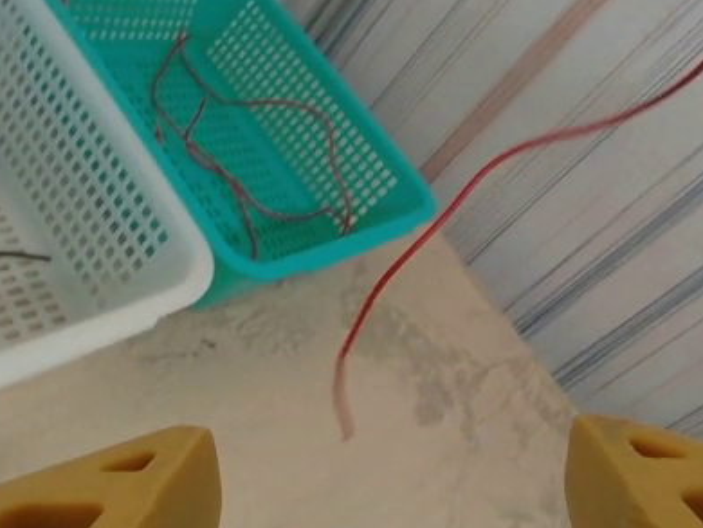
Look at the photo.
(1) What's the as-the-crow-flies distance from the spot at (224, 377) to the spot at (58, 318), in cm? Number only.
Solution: 12.3
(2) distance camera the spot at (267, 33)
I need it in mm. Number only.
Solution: 699
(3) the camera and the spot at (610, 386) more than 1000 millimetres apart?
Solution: no
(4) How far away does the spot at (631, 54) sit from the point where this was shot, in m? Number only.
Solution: 0.713
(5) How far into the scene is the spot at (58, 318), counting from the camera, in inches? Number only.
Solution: 18.6
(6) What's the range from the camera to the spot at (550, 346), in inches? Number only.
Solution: 33.3
